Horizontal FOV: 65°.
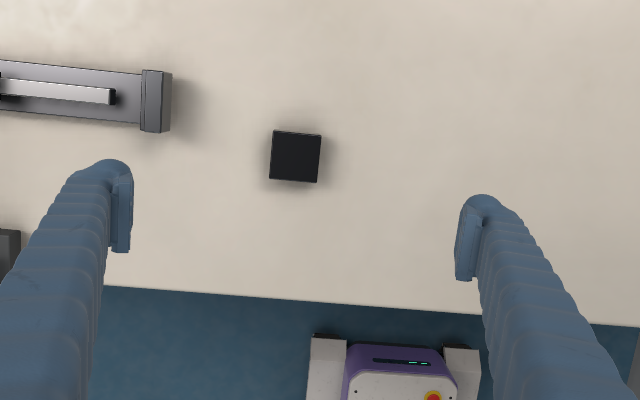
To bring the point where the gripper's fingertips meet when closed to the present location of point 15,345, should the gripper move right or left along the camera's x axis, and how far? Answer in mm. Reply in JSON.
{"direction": "left", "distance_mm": 47}

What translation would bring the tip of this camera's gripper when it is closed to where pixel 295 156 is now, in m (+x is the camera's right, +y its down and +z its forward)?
(-0.017, -0.062, 0.308)

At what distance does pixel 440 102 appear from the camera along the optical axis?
63.6cm

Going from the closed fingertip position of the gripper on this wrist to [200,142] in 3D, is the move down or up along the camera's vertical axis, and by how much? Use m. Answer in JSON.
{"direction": "up", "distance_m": 0.082}

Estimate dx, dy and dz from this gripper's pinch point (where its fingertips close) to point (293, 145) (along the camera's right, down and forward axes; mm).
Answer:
(-19, -76, 305)

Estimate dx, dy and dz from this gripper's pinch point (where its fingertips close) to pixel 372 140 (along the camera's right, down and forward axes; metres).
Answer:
(0.080, -0.086, 0.339)

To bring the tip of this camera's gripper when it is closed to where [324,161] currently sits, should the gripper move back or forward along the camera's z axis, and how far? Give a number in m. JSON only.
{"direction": "forward", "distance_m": 0.341}

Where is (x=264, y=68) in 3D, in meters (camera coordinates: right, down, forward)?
(-0.069, -0.163, 0.618)

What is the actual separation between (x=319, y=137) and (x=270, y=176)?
77 mm

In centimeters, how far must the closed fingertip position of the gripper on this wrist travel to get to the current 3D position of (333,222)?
35.9

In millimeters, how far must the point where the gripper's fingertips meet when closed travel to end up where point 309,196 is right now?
349

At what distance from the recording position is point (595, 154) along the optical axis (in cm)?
65.8

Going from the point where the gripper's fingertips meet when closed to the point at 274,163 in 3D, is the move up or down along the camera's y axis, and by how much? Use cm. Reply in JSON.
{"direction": "up", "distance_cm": 5.4}

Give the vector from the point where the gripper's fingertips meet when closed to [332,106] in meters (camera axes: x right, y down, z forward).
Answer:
(0.029, -0.127, 0.328)

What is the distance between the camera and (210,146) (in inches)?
24.94

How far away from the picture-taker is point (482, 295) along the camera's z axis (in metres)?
0.22

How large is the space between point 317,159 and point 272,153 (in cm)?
5.5

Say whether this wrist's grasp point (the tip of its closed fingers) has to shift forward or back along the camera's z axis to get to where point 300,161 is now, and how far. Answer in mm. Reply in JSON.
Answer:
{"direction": "forward", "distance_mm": 310}

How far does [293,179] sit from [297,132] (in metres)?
0.06

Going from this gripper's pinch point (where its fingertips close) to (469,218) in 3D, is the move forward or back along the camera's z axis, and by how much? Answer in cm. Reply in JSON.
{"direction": "back", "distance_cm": 3.8}
